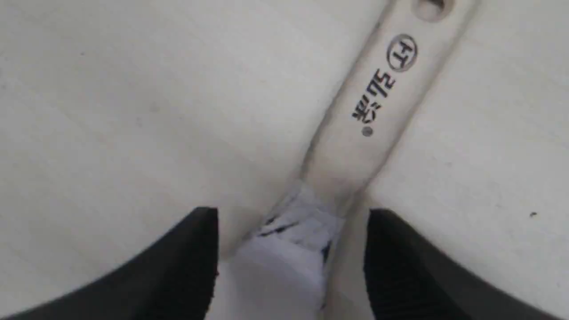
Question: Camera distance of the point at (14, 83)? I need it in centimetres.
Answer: 17.0 cm

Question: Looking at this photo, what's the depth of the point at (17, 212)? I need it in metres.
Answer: 0.167 m

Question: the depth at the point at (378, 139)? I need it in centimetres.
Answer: 13.5 cm

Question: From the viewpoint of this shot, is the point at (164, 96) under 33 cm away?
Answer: Yes

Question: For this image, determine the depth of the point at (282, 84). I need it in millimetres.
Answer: 150 mm

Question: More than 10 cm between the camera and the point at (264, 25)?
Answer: Yes

